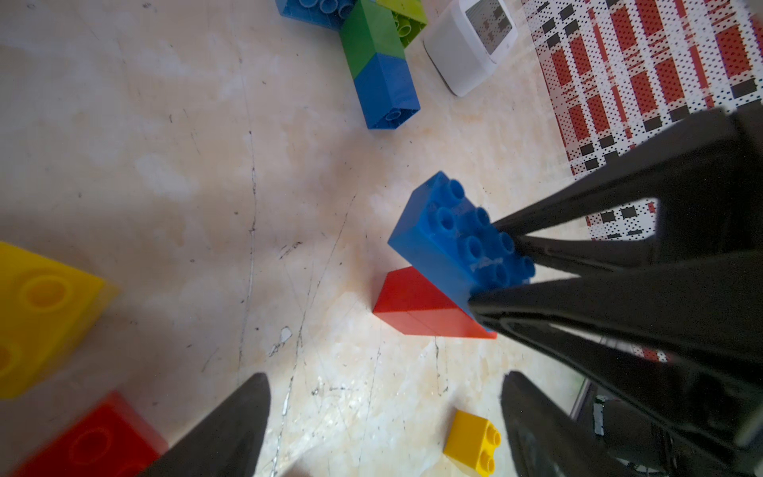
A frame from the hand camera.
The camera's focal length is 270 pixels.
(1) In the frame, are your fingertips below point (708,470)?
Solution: nope
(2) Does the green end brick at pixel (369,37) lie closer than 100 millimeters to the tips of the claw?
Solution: nope
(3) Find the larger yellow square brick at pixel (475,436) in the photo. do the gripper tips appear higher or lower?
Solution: higher
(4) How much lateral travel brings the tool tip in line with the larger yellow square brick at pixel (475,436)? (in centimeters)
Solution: right: 6.5
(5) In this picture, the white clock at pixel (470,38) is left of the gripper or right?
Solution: right
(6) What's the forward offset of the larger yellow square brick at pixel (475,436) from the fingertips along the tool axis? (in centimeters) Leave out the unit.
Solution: 4.9
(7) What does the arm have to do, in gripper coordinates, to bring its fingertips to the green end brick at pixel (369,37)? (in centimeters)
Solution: left: 1.1, then up: 12.0, then forward: 16.8
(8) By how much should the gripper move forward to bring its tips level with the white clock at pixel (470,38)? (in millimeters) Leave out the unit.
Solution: 252
